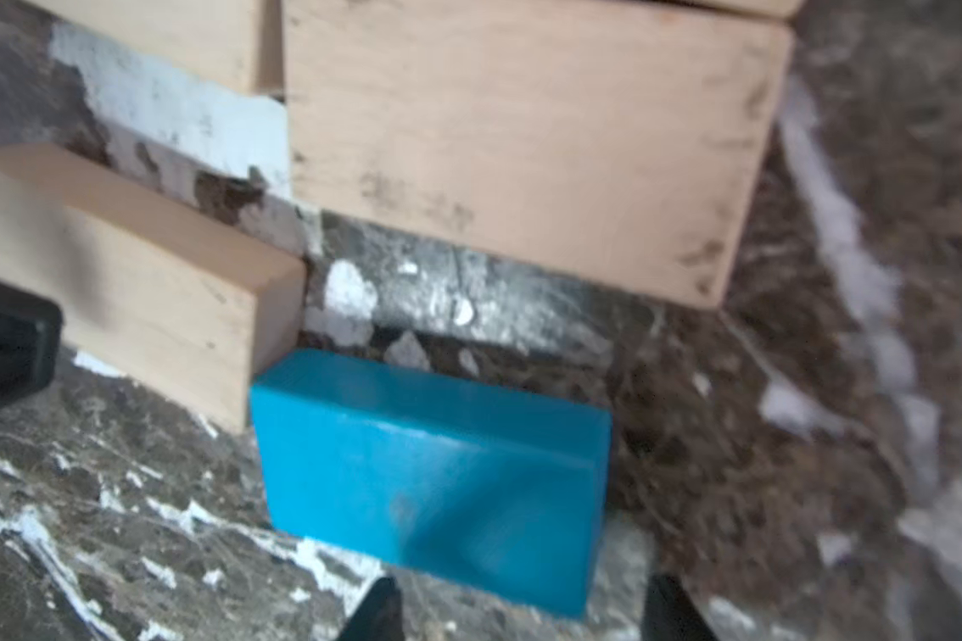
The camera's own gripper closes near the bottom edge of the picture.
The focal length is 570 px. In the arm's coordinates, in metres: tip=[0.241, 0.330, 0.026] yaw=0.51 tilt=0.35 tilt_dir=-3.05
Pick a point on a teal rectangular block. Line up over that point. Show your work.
Teal rectangular block: pixel (428, 481)
Going straight down, the gripper lands at: (522, 612)
Error right in the picture ≈ -0.015 m
Error up in the picture ≈ 0.022 m
Picture right, in the arm's axes = (cos(yaw), sin(yaw)) = (cos(0.51), sin(0.51)) = (0.873, 0.488)
Picture up, in the arm's axes = (-sin(yaw), cos(yaw)) = (-0.488, 0.873)
Move = error right × picture right + error up × picture up = -0.015 × (0.873, 0.488) + 0.022 × (-0.488, 0.873) = (-0.024, 0.012) m
New position = tip + move = (0.241, 0.330) + (-0.024, 0.012) = (0.217, 0.342) m
Distance to move = √((-0.024)² + 0.012²) = 0.027 m
Already lined up (within 0.02 m)? 0.027 ≥ 0.02, so no
